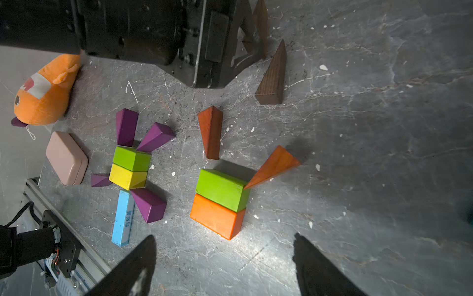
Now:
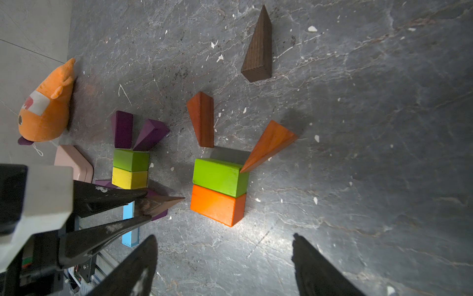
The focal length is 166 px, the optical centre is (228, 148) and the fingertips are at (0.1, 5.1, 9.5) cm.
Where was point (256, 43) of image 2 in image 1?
[272, 72]
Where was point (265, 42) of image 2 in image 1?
[280, 72]
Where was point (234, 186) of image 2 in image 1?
[237, 201]
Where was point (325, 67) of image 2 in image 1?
[331, 104]
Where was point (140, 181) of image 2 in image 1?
[138, 181]
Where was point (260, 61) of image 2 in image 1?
[274, 89]
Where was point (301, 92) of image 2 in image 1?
[307, 122]
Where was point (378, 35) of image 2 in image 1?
[381, 85]
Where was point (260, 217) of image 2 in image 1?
[257, 233]
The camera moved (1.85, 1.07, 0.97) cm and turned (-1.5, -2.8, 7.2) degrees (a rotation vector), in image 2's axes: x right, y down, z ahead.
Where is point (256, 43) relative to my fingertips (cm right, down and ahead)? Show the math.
Match in image 1: (272, 72)
Lens distortion: small, but non-square pixels can throw off triangulation
Depth by eye: about 17.1 cm
Right of the camera: about 3.0 cm
Down from the camera: about -10.1 cm
Offset = (right, down, depth) - fingertips = (3.0, -10.1, 17.1) - (0.1, 5.1, 9.5) = (2.9, -15.2, 7.6) cm
Between the fingers? no
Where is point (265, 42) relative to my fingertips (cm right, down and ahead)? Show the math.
Match in image 1: (280, 72)
Lens distortion: small, but non-square pixels can throw off triangulation
Depth by eye: about 17.2 cm
Right of the camera: about 3.9 cm
Down from the camera: about -10.2 cm
Offset = (right, down, depth) - fingertips = (3.9, -10.2, 17.2) - (0.1, 5.1, 9.5) = (3.8, -15.3, 7.7) cm
Between the fingers? no
